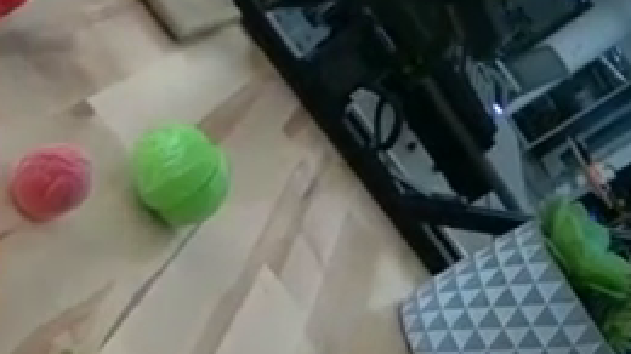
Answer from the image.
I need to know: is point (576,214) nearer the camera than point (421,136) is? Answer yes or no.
yes
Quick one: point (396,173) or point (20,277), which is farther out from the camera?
Point (396,173) is more distant.
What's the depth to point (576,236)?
The depth is 59.1 cm.
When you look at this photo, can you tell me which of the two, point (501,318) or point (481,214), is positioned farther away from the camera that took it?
Looks like point (481,214).
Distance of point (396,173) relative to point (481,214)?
The distance is about 9.9 cm.
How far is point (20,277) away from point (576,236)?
I get 42.8 cm.
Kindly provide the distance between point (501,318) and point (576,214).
I'd say 10.3 cm.
